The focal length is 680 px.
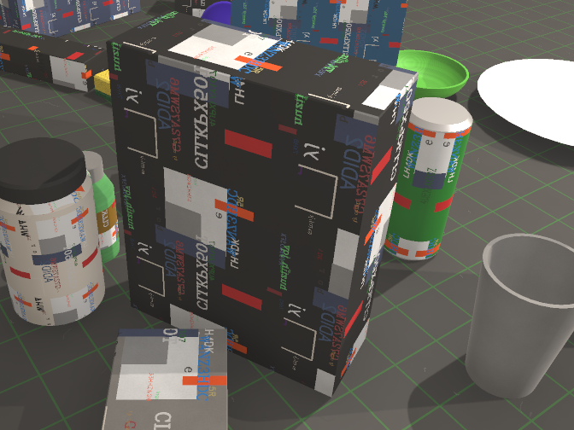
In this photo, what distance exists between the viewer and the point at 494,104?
80.2cm

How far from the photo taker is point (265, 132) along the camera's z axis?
37.3 centimetres

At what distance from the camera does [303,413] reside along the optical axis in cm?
45.3

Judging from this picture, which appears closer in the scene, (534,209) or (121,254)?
(121,254)

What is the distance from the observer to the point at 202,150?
1.316 ft

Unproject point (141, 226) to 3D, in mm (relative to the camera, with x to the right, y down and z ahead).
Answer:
(-101, 8, 463)

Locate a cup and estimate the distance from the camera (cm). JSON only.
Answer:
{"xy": [519, 322], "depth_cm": 42.6}

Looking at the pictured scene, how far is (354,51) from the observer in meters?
0.585

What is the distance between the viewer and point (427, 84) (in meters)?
0.868

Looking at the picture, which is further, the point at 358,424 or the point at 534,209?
the point at 534,209

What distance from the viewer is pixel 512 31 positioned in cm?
104.9

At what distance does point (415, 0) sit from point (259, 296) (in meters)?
0.841

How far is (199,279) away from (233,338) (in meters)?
0.052

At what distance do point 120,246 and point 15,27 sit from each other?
1.535 ft

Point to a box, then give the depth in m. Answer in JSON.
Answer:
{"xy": [30, 54], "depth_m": 0.800}

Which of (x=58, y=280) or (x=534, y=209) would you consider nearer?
(x=58, y=280)

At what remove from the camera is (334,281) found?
407 millimetres

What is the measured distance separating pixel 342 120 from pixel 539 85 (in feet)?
2.041

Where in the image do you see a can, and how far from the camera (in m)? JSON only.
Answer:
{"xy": [427, 177], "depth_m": 0.534}

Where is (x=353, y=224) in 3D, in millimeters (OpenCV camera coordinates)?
(37, 5, 378)

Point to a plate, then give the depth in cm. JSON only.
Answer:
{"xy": [565, 101], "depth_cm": 85.4}
